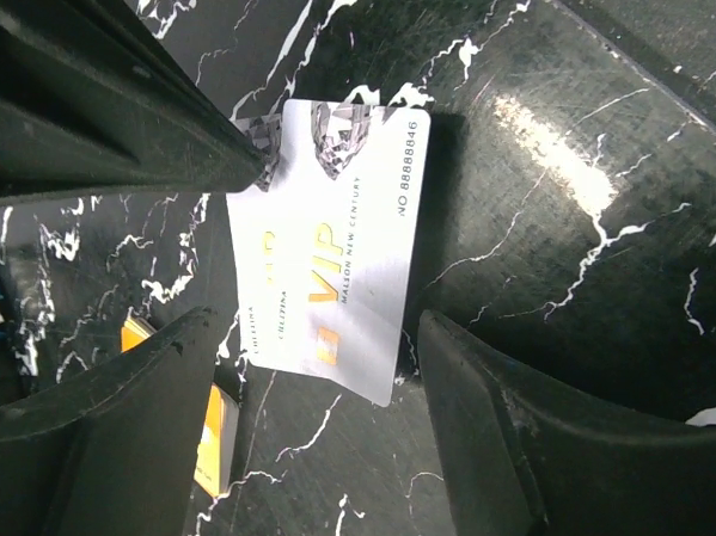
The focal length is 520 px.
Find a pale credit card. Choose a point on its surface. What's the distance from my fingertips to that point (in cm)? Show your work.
Where the fingertips would meet: at (315, 322), depth ≈ 14.9 cm
Pale credit card: at (324, 219), depth ≈ 15.9 cm
Ahead = object depth − fingertip depth = 15.9 − 14.9 = 1.0 cm
Right of the fingertips ≈ 0.3 cm
Down from the fingertips ≈ -3.0 cm
Distance = √(ahead² + right² + down²) = √(1.0² + 0.3² + (-3.0)²) = 3.2 cm
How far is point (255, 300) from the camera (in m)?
0.190
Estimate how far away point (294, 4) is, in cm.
17.0
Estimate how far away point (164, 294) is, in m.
0.256
